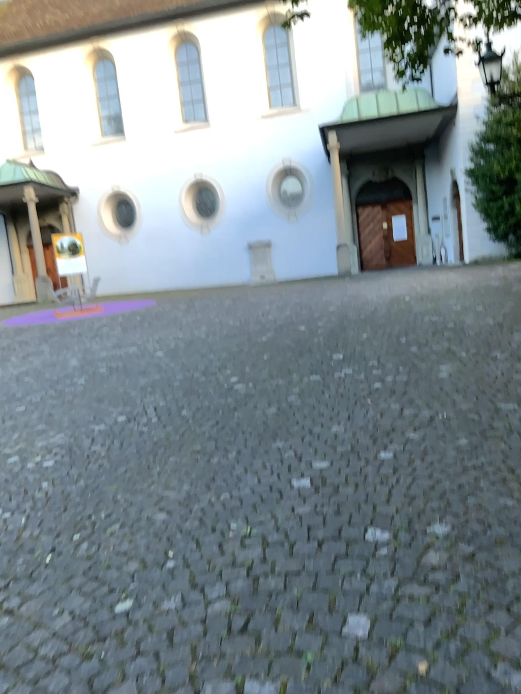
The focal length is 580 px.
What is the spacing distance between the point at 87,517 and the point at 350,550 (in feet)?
4.74

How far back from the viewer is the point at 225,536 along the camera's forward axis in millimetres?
2660

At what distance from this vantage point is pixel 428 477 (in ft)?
9.74

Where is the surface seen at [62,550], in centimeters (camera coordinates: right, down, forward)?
(-93, 100, 274)

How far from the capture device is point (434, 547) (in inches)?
91.3

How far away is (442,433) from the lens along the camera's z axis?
355cm

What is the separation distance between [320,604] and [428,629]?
39cm

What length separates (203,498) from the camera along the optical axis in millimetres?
3115

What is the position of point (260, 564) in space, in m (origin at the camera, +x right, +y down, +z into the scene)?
(0.00, 0.92, 2.39)

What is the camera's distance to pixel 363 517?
265cm

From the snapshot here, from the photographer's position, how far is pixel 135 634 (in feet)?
6.69

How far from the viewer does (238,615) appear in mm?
2068

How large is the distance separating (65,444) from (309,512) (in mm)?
2323

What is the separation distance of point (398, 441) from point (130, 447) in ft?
6.15

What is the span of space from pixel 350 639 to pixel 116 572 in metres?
1.09

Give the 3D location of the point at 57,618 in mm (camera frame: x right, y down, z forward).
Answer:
(-766, 1056, 2201)

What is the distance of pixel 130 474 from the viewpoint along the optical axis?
3605 mm
